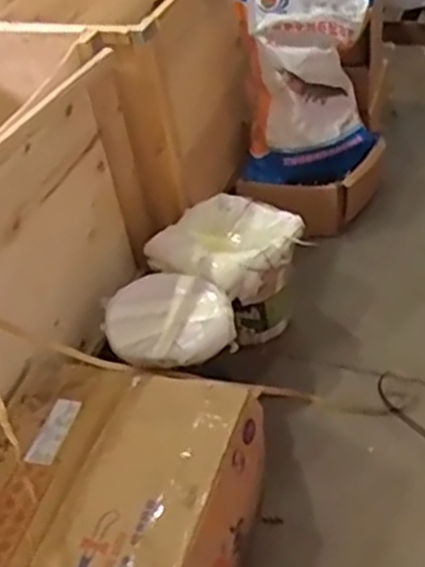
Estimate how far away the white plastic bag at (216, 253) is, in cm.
184.5
